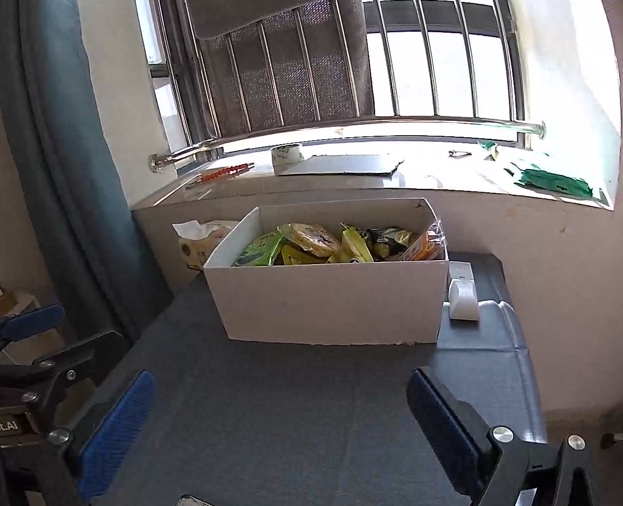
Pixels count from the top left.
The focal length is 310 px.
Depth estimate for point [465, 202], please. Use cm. About 50.3 centimeters.
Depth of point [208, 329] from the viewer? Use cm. About 43.3 centimeters.
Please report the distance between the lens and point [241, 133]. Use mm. About 1029 millimeters.
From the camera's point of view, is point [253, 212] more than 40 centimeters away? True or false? True.
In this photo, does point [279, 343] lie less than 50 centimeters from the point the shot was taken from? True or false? True.
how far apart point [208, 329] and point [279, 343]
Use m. About 0.122 meters.
